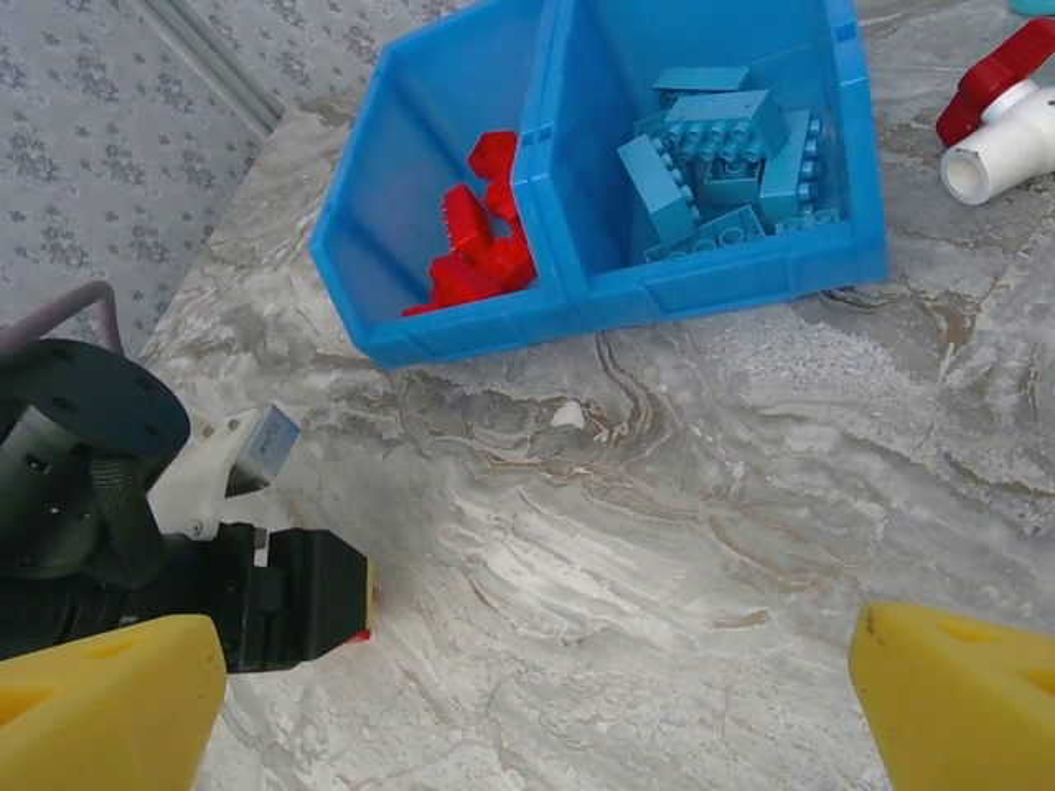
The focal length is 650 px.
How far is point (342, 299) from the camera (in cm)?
39.9
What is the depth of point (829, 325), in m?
0.331
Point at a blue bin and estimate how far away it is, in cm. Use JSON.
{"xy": [587, 229], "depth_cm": 35.0}
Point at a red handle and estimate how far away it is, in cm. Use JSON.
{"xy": [1024, 53], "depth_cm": 29.7}
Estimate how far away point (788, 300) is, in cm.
34.9
